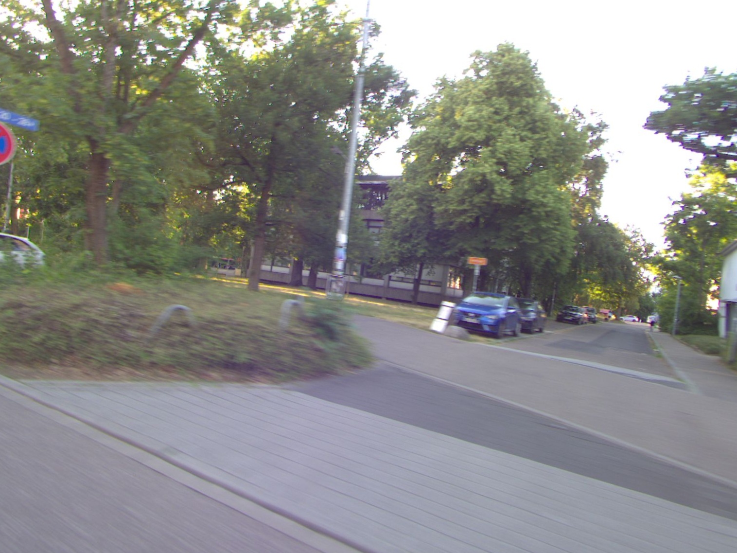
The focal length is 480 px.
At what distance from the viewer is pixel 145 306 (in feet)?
23.0

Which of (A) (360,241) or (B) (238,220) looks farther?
(B) (238,220)

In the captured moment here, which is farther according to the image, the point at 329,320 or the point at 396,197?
the point at 396,197

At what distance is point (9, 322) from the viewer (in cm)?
581

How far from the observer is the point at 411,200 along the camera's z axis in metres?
28.7

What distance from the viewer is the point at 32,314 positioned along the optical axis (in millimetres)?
6022

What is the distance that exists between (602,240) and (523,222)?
12152 millimetres

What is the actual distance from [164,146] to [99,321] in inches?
318

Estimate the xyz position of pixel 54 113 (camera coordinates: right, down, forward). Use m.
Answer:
(-5.24, -2.62, 7.87)

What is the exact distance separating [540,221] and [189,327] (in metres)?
23.3

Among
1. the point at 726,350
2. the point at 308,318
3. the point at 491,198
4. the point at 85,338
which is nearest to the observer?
the point at 85,338

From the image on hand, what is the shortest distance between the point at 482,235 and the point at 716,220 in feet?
70.2

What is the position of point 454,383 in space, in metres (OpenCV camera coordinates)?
(1.25, 1.50, 7.03)

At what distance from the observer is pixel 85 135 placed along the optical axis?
9.15 meters

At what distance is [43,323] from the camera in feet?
19.4

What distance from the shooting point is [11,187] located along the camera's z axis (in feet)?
108

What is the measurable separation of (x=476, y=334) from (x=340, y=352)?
9.02m

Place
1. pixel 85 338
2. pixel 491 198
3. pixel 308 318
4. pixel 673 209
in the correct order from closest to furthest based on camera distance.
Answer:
1. pixel 85 338
2. pixel 308 318
3. pixel 491 198
4. pixel 673 209

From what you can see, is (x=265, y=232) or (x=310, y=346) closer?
(x=310, y=346)

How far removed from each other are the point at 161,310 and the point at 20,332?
166cm

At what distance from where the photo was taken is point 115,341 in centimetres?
587

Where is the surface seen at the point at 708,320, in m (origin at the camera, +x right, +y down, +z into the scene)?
(26.18, 3.27, 37.85)

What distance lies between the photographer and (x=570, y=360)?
1171 centimetres
